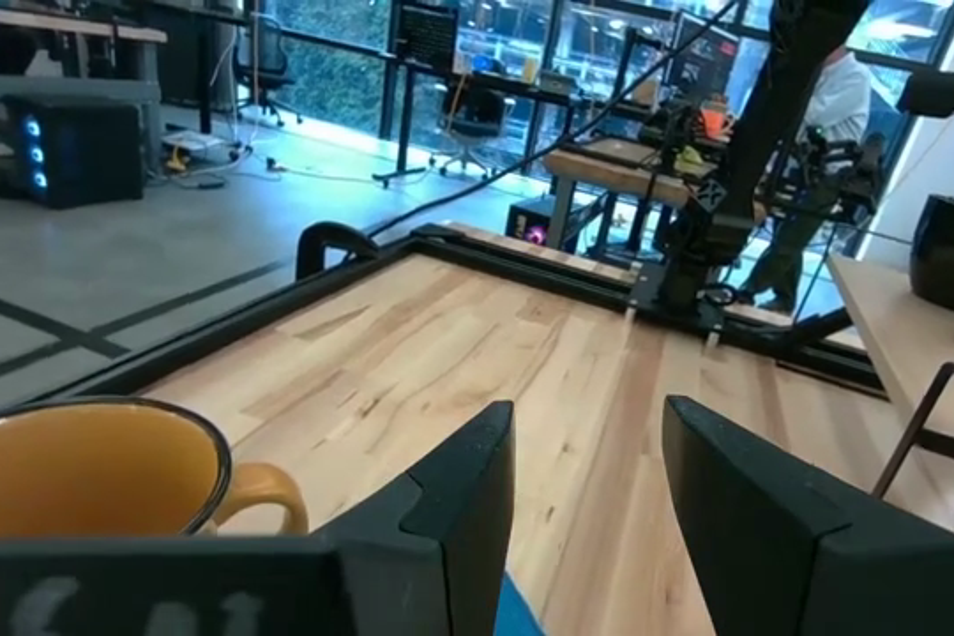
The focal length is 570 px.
> I need the distance between the fingertips and the mug at column 94, row 467. (Unit: mm) Tell me briefly.
approx 261 millimeters
